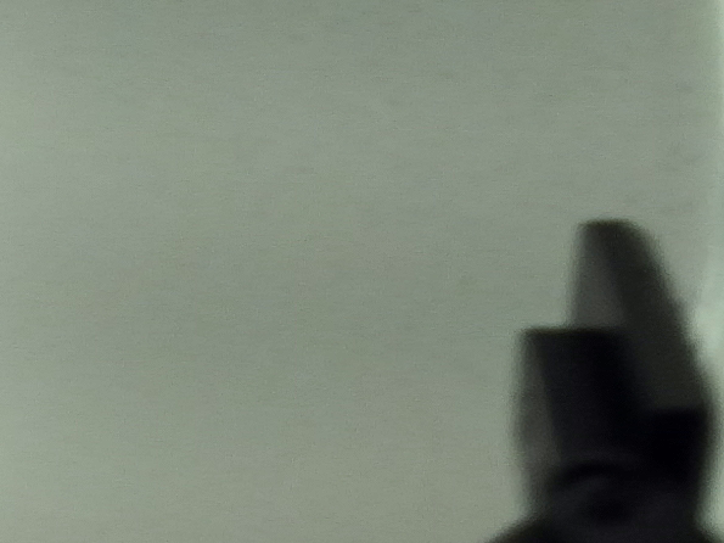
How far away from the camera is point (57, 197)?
0.190 meters

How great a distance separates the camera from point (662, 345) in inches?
5.15

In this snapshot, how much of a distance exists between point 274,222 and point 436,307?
0.026 metres

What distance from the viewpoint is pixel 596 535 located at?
0.363ft

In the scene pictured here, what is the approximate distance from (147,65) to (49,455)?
0.070 m

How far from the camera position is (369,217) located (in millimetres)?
182

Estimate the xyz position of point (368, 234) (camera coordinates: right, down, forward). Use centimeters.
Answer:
(0.1, -0.5, 18.3)

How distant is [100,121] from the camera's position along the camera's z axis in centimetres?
18.3

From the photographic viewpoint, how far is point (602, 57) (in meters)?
0.166

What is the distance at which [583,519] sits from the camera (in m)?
0.113

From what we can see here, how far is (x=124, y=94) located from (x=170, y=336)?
0.125 feet

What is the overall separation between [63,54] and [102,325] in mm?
42

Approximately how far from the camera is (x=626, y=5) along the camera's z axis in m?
0.162

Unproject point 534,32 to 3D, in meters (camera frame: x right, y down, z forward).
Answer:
(0.022, -0.030, 0.166)

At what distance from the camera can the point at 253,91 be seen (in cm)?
17.7

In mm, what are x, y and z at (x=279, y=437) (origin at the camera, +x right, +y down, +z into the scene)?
(-13, 26, 202)

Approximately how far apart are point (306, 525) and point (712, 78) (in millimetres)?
94
